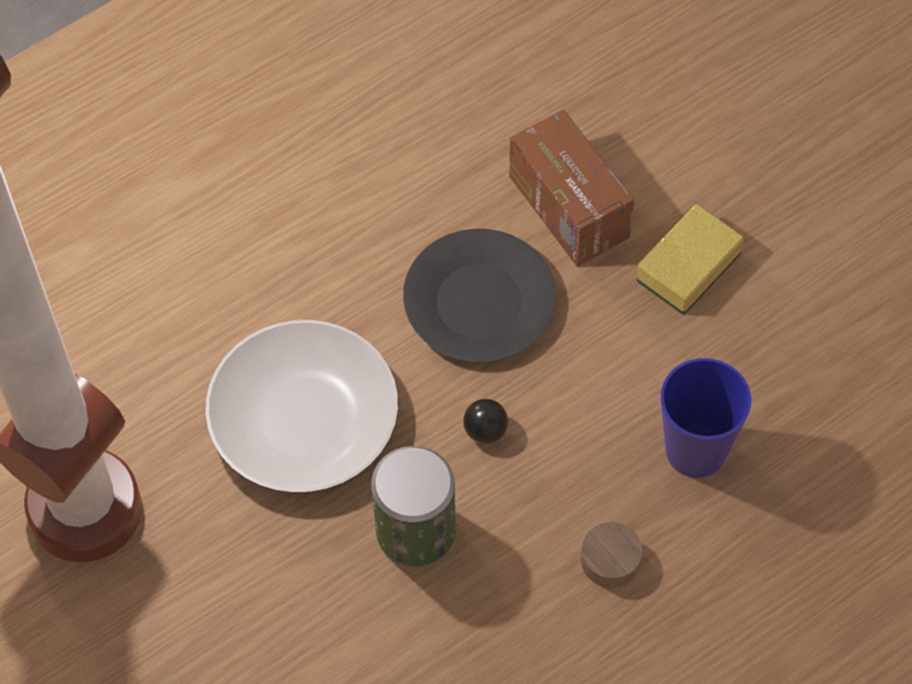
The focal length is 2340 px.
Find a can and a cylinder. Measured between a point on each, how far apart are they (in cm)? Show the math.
Can: pixel (414, 505), depth ≈ 206.5 cm
Cylinder: pixel (611, 555), depth ≈ 213.4 cm
Gap across the image ≈ 18.5 cm
Depth gap = 213.4 - 206.5 = 6.9 cm
Total distance = √(gap across the image² + depth gap²) = √(18.5² + 6.9²) = 19.7 cm
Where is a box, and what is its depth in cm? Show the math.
Location: (570, 187)
Opposite edges: (526, 128), (614, 245)
Apparent size = √((614 - 526)² + (245 - 128)²) = 146 px
Actual size ≈ 14.3 cm
Distance from the camera = focal length · actual size / apparent size = 2340 · 14.3 / 146 = 229.2 cm
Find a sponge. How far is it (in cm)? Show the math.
Location: (689, 259)
Opposite edges: (655, 295), (723, 222)
Apparent size = √((723 - 655)² + (295 - 222)²) = 100 px
Actual size ≈ 9.9 cm
Distance from the camera = focal length · actual size / apparent size = 2340 · 9.9 / 100 = 231.7 cm
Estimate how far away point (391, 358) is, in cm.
225.8
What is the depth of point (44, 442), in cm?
198.4
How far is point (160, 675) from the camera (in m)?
2.108
